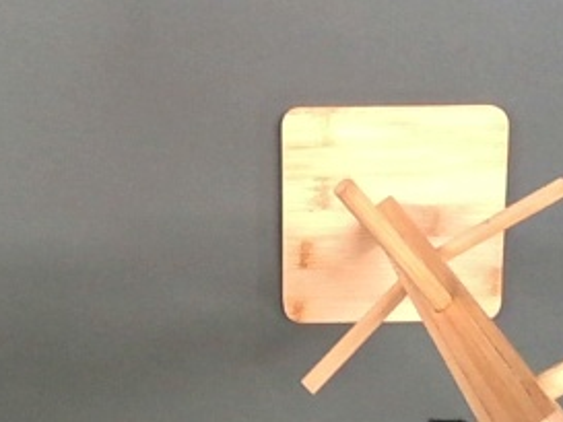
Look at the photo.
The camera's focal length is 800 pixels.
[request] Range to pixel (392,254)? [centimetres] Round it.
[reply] 36 centimetres.
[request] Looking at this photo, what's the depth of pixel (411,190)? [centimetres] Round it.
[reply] 58 centimetres.
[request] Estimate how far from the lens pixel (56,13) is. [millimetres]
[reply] 553 millimetres.
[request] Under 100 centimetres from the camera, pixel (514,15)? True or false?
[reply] True.
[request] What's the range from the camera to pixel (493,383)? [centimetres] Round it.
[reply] 30 centimetres.
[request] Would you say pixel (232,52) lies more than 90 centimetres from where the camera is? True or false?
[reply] False.
